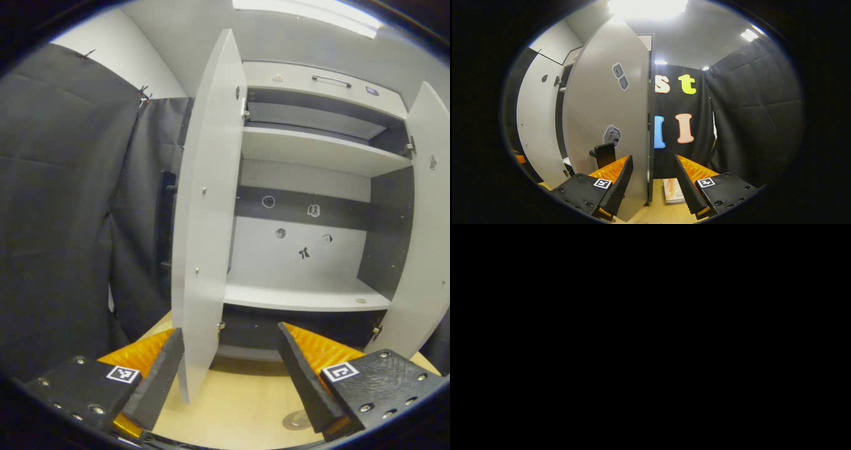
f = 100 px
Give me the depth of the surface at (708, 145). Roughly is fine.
84 centimeters
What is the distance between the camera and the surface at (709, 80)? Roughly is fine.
94 centimeters
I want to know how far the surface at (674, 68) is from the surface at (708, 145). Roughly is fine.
104 centimeters
